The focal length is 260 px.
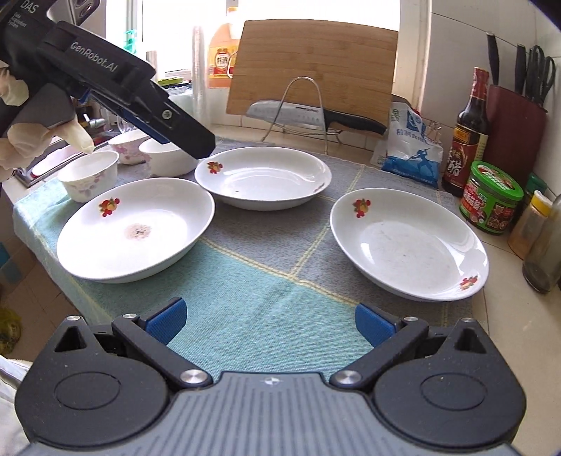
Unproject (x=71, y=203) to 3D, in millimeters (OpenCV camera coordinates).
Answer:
(-322, -59, 328)

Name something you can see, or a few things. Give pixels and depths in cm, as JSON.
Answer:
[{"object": "grey-and-teal woven mat", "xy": [267, 291], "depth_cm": 21.6}]

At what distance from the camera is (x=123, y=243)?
251 mm

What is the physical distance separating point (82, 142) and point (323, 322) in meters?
0.225

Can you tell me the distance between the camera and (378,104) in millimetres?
425

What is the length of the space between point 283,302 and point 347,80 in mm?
453

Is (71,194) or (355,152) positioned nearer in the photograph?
(71,194)

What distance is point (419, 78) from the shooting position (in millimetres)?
455

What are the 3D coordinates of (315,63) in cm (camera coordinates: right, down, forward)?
(9.1, -36.3, 44.2)

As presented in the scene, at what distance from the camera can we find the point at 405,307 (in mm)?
201

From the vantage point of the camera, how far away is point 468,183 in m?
0.313

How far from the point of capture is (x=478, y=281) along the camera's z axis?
0.182 m

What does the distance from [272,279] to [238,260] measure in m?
0.041

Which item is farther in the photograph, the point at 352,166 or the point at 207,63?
the point at 207,63

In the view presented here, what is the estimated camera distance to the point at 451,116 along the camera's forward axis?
40.0 centimetres

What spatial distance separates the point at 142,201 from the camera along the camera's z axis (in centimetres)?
30.5

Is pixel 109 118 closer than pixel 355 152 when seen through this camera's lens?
No

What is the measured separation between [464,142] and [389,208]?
223 mm
